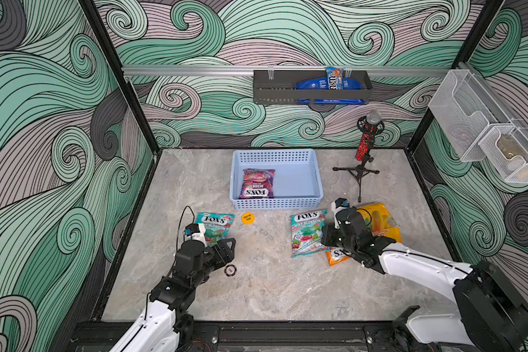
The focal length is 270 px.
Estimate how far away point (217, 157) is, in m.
1.211
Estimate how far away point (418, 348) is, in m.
0.631
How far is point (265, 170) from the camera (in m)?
1.099
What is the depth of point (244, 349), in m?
0.733
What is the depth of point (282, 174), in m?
1.127
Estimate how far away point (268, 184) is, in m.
1.085
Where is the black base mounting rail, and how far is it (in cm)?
(244, 340), 76.0 cm
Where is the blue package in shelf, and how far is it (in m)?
(317, 83), 0.949 m
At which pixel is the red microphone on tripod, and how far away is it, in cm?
(369, 126), 97.7 cm
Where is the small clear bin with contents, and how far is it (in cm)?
(505, 147), 68.9 cm
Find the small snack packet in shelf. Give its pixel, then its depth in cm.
(335, 75), 92.4 cm
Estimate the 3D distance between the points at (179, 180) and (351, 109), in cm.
77.7
